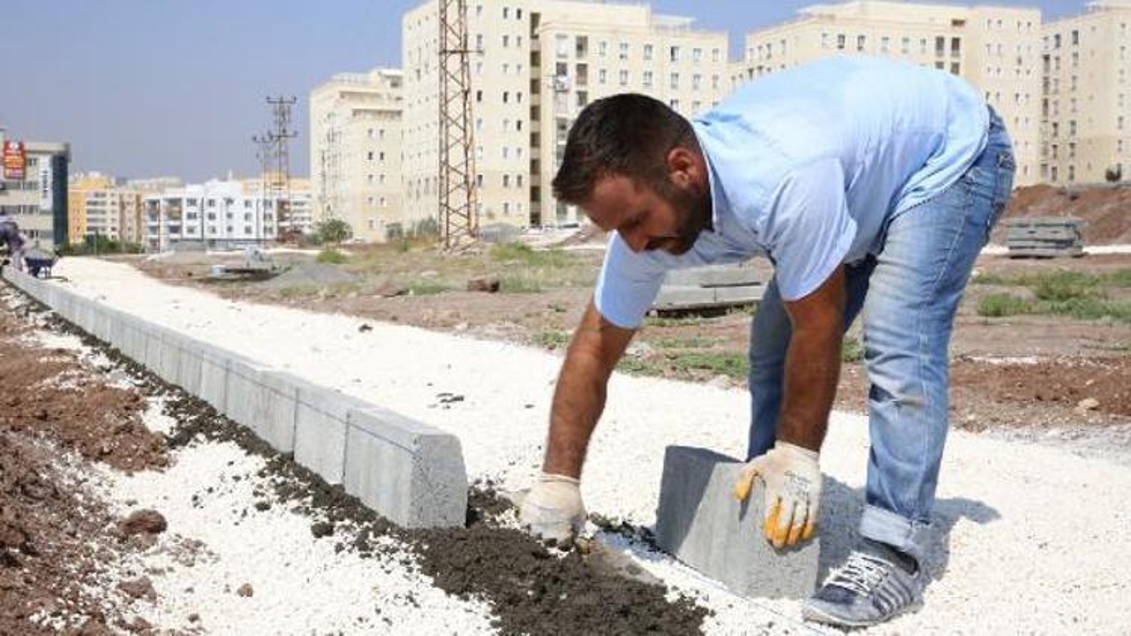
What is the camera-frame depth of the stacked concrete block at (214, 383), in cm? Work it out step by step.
Edge pixels: (215, 346), (211, 405)
Real size across the view ≈ 33.4 cm
Apparent size = √((215 - 211)² + (405 - 346)²) = 59 px
Focal length ≈ 1190 px
Distance = focal length · real size / apparent size = 1190 · 33.4 / 59 = 673.7 cm
